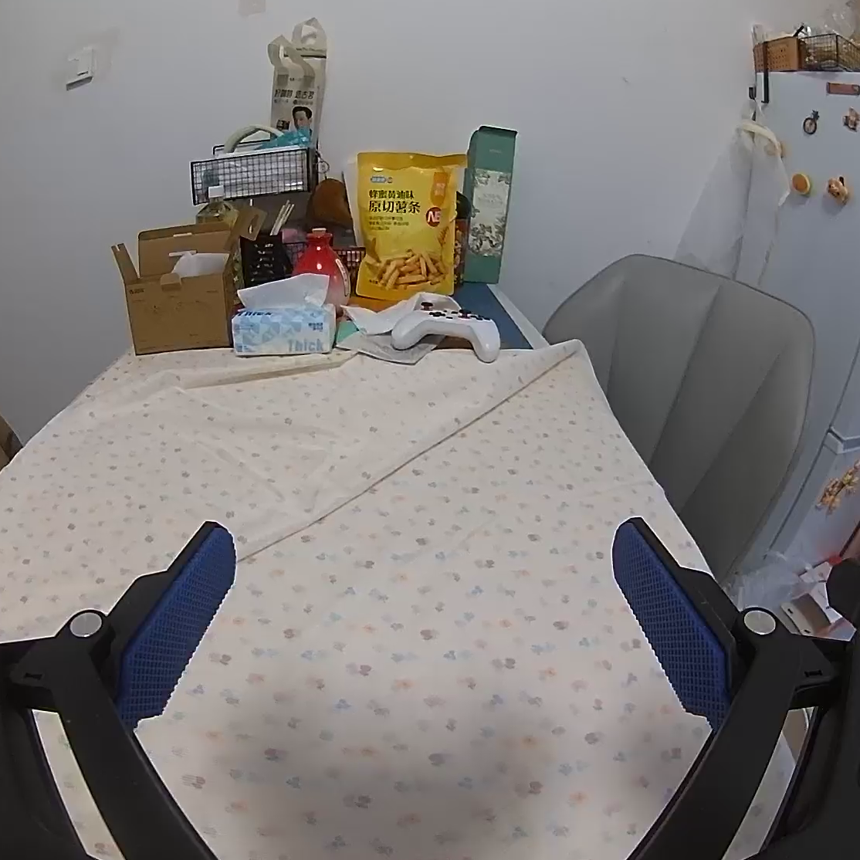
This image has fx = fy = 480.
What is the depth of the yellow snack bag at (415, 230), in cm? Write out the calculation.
Actual size ≈ 18.2 cm
Endpoints: (357, 229), (455, 232)
Size in the image = √((455 - 357)² + (232 - 229)²) = 98 px
Depth = focal length · actual size / size in the image = 480 · 18.2 / 98 = 89.1 cm
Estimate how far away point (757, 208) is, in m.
0.94
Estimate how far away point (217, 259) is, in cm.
61.3
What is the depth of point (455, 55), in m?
0.86
